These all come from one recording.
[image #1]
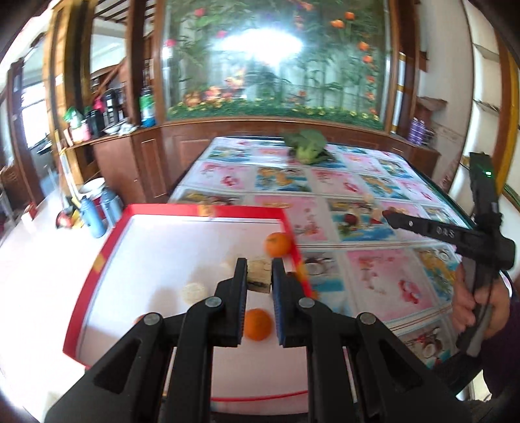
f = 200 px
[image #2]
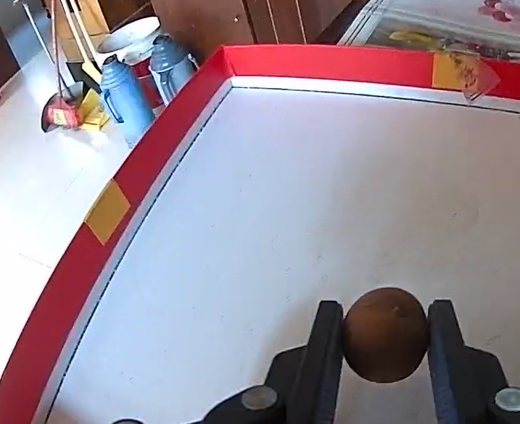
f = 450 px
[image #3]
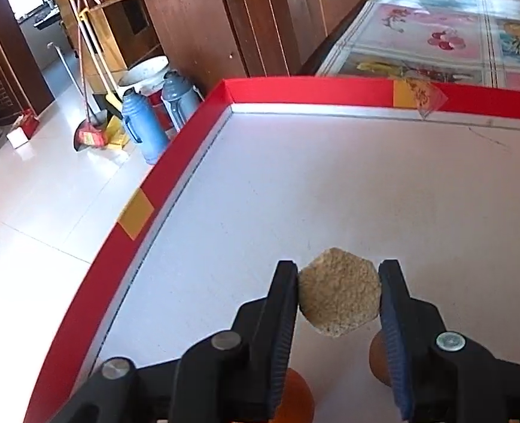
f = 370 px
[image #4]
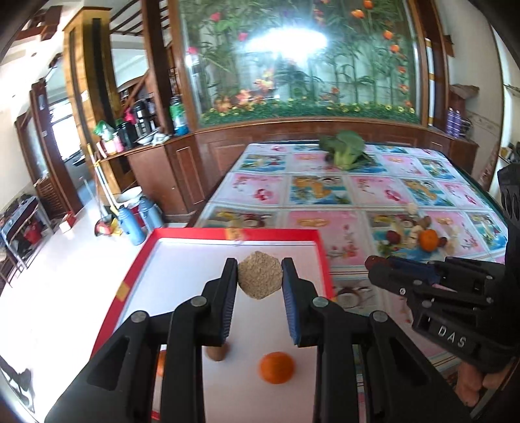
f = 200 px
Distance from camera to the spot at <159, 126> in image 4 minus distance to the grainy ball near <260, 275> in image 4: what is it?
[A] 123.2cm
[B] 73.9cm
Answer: A
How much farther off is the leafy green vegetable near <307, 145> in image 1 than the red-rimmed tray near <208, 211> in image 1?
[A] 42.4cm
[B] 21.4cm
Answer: B
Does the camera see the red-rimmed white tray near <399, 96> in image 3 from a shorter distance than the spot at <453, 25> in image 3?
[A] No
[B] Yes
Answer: B
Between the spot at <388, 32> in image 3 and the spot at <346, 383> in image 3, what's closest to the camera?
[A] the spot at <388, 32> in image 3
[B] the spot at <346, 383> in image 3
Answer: B
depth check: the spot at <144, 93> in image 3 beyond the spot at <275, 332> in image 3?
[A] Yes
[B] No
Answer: A
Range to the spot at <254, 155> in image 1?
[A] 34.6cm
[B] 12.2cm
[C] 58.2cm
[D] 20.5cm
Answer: C
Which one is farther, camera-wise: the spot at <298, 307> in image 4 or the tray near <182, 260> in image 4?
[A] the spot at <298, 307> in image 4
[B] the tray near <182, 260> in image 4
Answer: B
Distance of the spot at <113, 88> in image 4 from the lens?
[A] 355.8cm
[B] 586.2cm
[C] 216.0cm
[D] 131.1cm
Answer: D
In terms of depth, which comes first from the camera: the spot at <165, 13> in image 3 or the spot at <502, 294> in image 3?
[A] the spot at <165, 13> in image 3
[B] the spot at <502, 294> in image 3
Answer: B
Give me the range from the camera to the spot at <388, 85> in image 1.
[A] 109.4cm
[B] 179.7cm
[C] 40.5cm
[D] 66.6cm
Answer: A
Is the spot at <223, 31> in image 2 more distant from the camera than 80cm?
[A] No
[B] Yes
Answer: B
